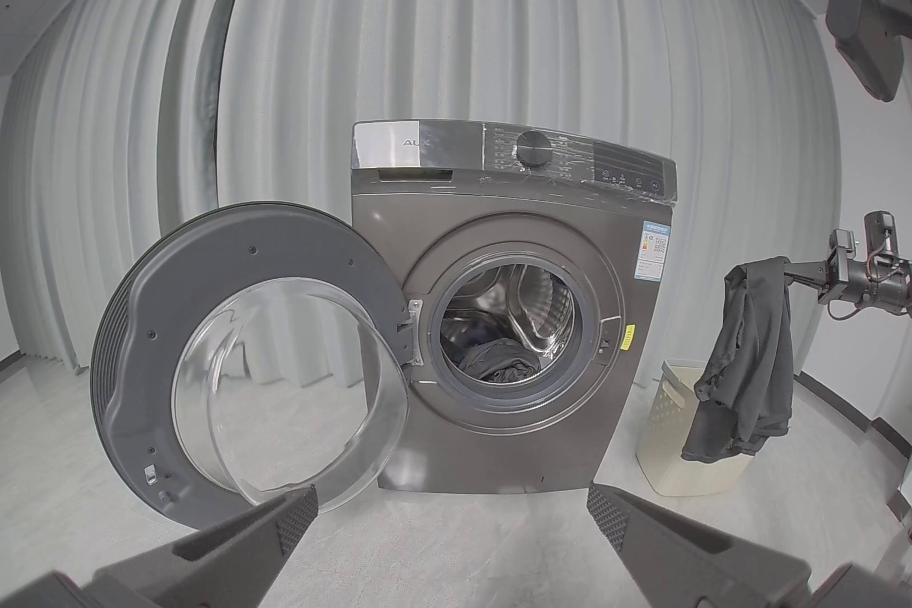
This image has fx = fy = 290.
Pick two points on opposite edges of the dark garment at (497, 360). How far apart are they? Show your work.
Physical size ≈ 19.5 cm
Opposite edges: (462, 360), (538, 360)
Size in the image = 538 - 462 = 76 px
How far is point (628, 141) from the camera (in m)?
0.85
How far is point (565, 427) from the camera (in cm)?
62.2
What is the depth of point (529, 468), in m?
0.67
